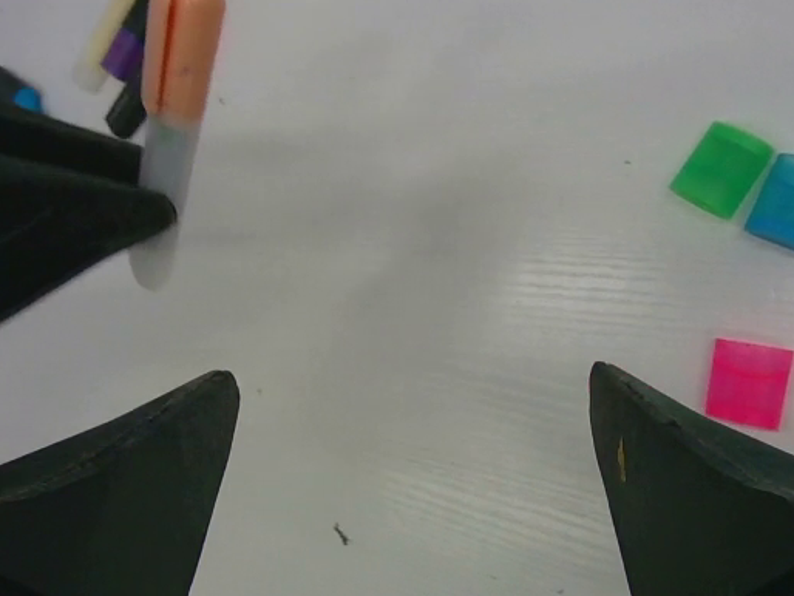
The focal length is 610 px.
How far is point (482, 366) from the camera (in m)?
0.281
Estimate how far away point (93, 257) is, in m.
0.217
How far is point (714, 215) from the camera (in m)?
0.240
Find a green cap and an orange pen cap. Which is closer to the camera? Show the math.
Green cap: pixel (729, 159), depth ~ 22.9 cm
Orange pen cap: pixel (187, 5), depth ~ 18.9 cm
Compare the depths: 18.9 < 22.9
Closer to the camera: orange pen cap
